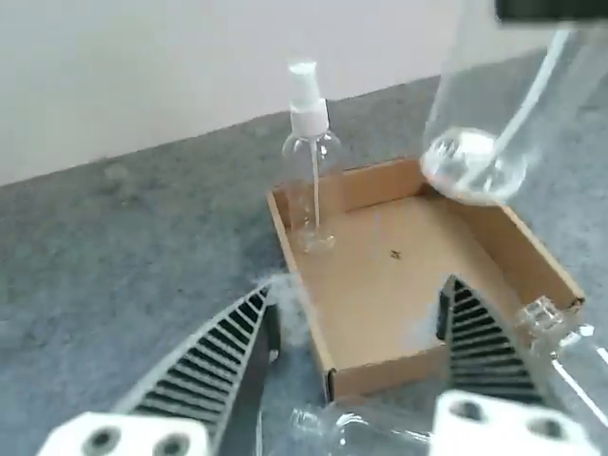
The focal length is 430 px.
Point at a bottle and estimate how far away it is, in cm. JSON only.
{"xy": [313, 156], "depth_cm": 26.7}
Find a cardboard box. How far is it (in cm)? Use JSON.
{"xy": [404, 237], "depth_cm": 33.0}
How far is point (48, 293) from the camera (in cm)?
31.7
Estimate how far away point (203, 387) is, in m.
0.09
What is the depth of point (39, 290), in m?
0.32
